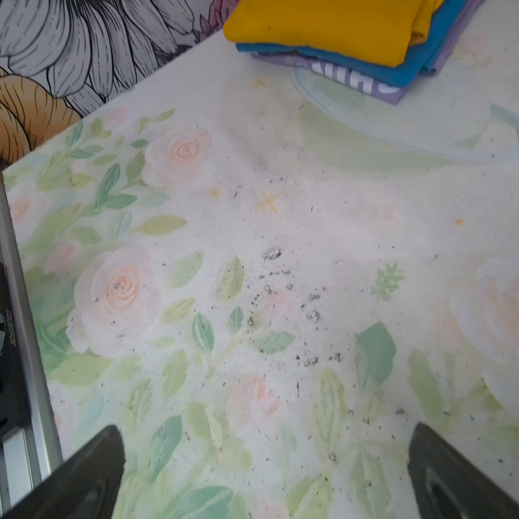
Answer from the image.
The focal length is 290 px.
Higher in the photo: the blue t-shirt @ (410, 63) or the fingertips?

the blue t-shirt @ (410, 63)

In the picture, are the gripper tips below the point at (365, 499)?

no

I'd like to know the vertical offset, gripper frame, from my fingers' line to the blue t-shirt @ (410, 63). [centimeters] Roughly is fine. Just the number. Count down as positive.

-13

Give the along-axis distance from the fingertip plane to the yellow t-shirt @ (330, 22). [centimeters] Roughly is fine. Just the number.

31

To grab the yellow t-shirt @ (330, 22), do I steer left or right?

right

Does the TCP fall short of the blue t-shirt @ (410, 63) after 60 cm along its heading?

no

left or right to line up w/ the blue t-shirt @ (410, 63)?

right

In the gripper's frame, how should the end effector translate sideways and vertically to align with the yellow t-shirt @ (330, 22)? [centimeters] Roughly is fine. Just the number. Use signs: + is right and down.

(7, -17)

